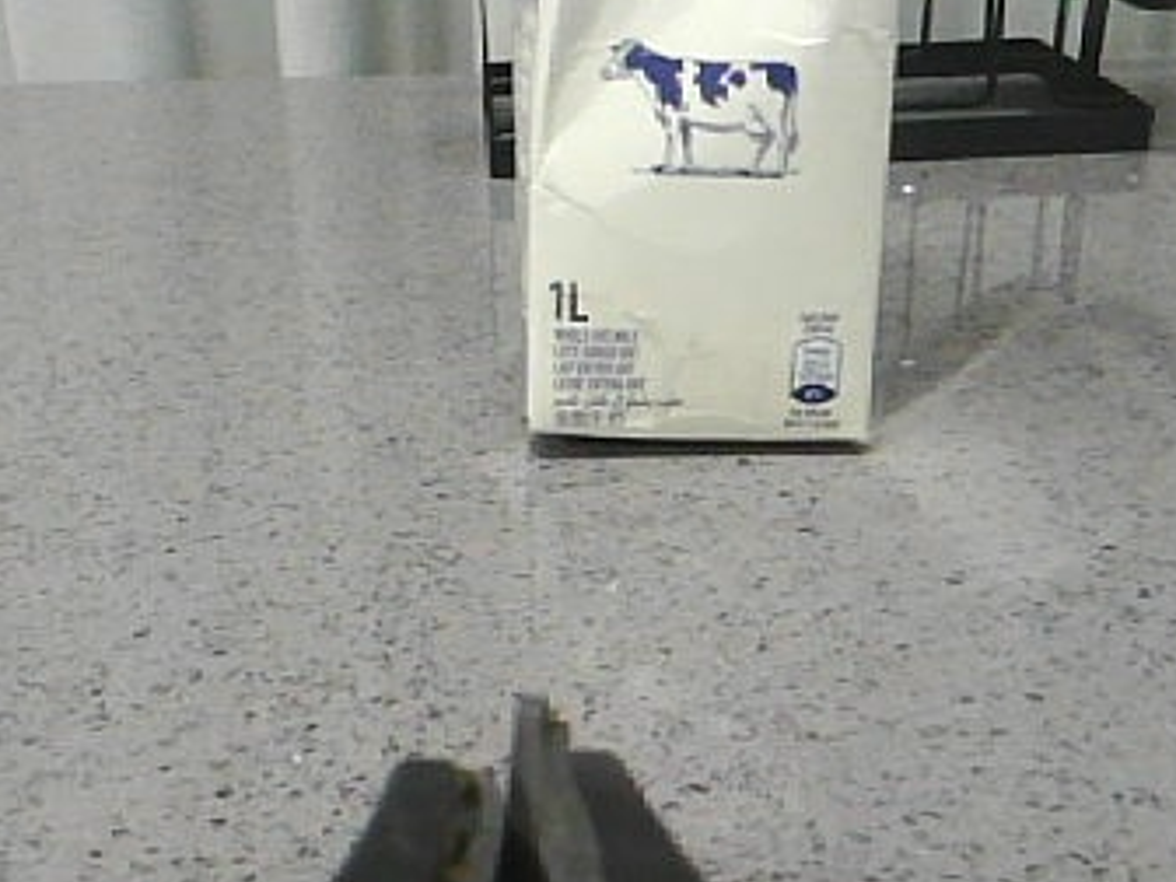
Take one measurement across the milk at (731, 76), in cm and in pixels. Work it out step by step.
Real size ≈ 7.2 cm
Edge pixels: (519, 71), (890, 81)
Apparent size = √((890 − 519)² + (81 − 71)²) = 371 px
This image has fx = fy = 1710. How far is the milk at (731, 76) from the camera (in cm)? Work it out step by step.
Depth = focal length × real size ÷ apparent size = 1710 × 7.2 ÷ 371 = 33.2 cm
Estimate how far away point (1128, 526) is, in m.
0.335
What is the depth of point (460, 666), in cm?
29.6
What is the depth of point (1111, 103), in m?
0.606
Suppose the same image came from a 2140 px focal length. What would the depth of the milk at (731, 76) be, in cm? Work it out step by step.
Depth = focal length × real size ÷ apparent size = 2140 × 7.2 ÷ 371 = 41.5 cm
